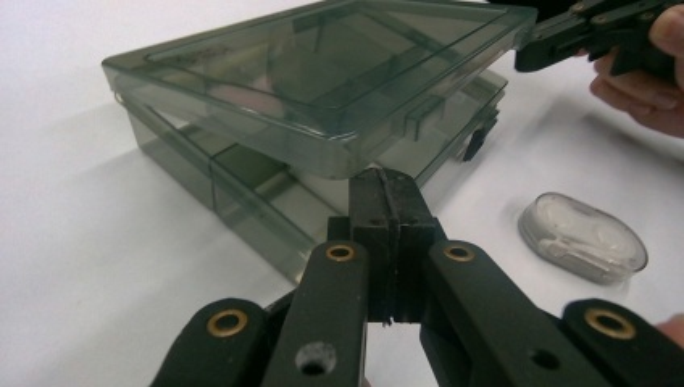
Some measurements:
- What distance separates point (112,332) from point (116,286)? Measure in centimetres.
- Roughly 1.8 cm
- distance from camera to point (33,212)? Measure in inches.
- Roughly 5.8 in
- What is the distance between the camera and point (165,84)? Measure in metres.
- Roughly 0.130 m
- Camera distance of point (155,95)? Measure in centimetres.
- Roughly 13.7 cm
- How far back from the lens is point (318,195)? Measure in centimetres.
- Roughly 18.5 cm
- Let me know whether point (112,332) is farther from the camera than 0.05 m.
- Yes
